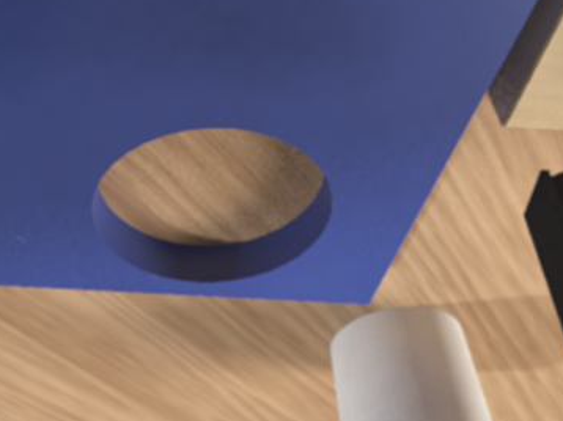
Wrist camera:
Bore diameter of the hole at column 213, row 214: 5.2 cm
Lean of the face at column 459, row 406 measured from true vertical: 2°
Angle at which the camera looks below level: 39°
